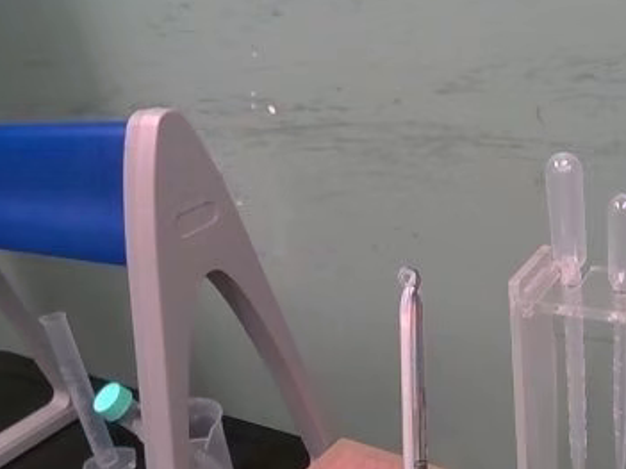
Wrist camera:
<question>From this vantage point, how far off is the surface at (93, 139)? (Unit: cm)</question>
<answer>approx. 35.4 cm</answer>
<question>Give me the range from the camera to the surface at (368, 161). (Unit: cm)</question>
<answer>approx. 73.1 cm</answer>
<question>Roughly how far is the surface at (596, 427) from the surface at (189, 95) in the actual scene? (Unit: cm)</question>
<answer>approx. 58.0 cm</answer>
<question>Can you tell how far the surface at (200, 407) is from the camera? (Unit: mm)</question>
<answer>approx. 484 mm</answer>
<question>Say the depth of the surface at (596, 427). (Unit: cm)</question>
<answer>approx. 62.0 cm</answer>
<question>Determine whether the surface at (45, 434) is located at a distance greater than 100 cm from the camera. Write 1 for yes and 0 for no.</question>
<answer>0</answer>
